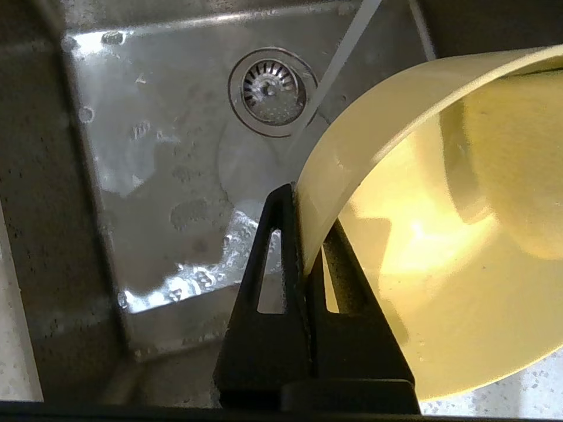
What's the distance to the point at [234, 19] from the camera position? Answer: 49.1 cm
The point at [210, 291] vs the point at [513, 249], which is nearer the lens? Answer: the point at [513, 249]
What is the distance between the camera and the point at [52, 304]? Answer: 24.4 cm
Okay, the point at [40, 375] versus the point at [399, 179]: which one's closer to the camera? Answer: the point at [399, 179]
